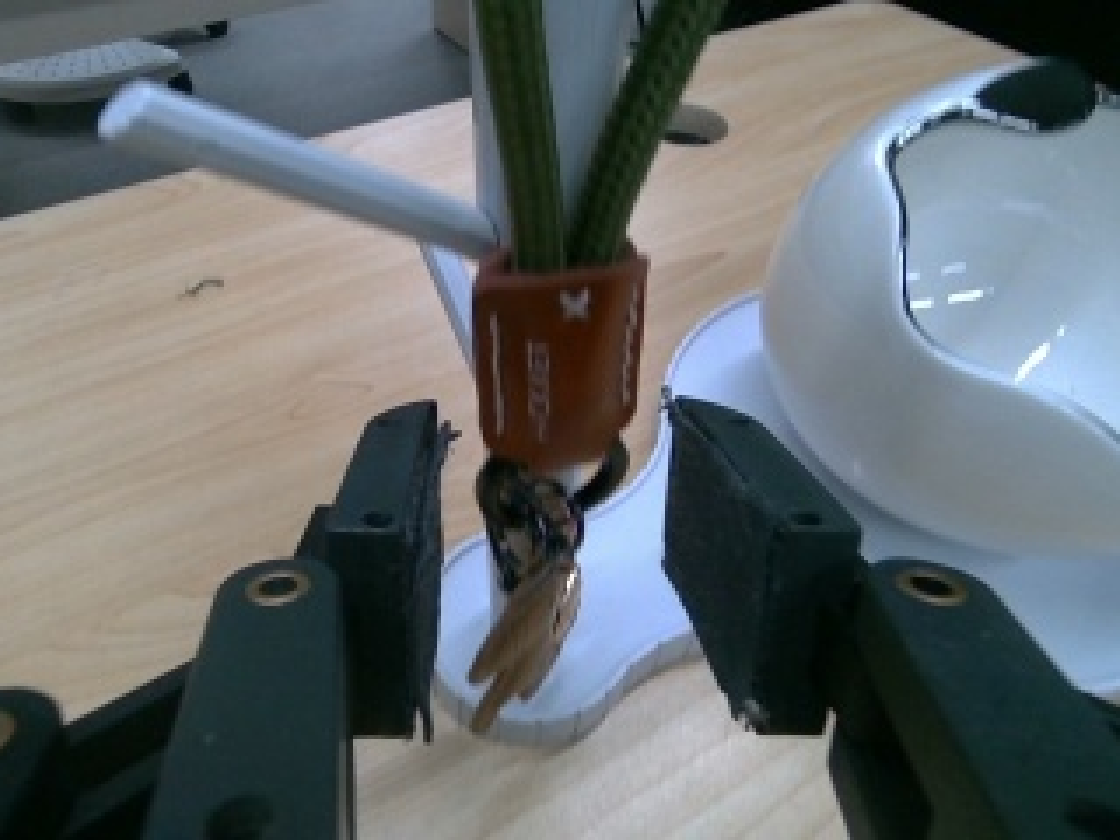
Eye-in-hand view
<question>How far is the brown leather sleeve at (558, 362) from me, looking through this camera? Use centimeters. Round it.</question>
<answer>Roughly 11 cm from the viewpoint.</answer>
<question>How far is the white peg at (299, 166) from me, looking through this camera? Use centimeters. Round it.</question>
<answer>Roughly 9 cm from the viewpoint.</answer>
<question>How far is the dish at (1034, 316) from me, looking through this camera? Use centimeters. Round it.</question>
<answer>Roughly 24 cm from the viewpoint.</answer>
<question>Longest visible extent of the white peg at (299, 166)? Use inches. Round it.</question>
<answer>It measures roughly 2 in.</answer>
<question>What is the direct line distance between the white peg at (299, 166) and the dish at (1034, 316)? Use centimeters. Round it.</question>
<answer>My estimate is 25 cm.</answer>
